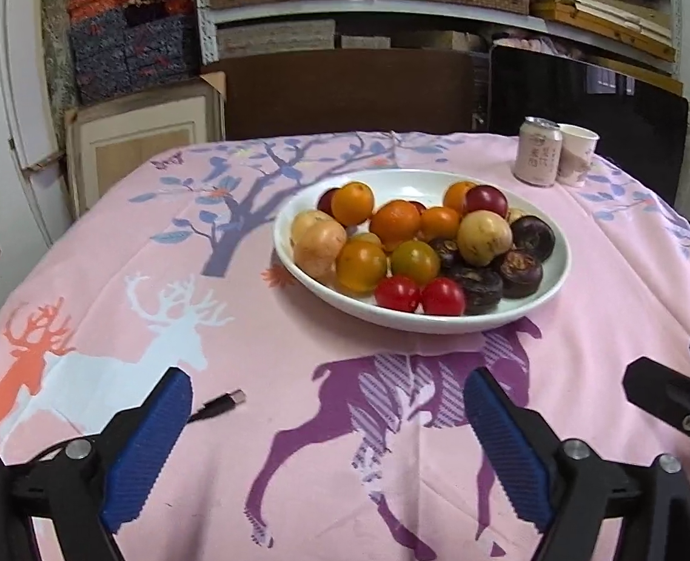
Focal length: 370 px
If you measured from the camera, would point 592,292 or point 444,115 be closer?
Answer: point 592,292
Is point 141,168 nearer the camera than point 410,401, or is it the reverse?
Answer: point 410,401
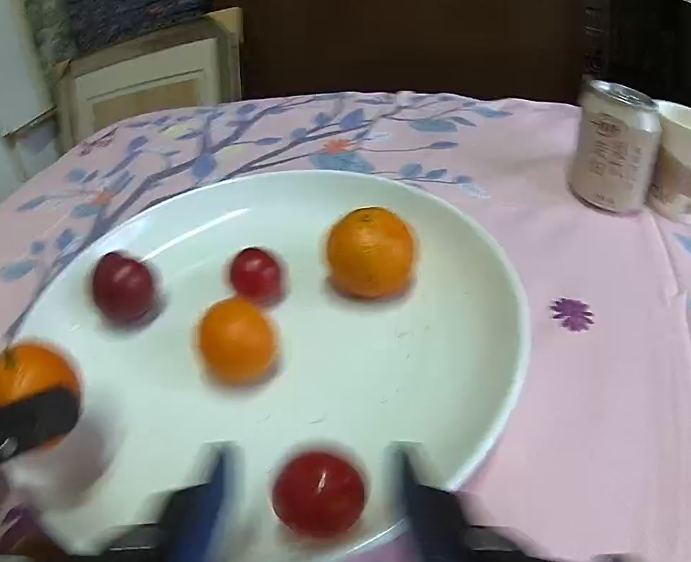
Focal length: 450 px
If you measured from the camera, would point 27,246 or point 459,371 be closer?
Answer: point 459,371
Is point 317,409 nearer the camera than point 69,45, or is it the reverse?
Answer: point 317,409
